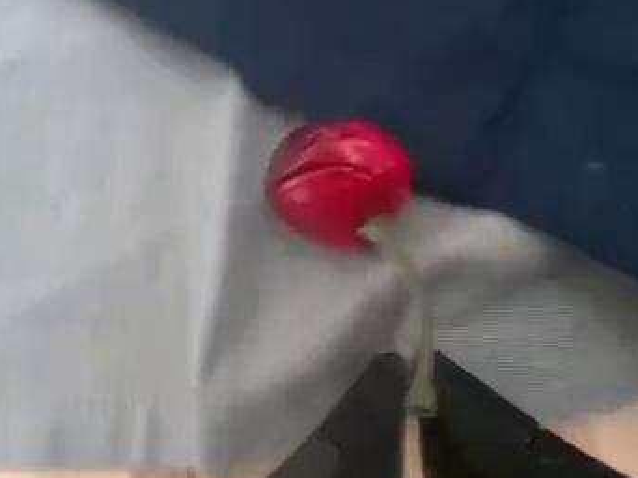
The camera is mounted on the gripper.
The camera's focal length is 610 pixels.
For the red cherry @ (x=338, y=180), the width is 2.1 centimetres.
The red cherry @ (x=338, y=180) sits 9.4 centimetres from the camera.
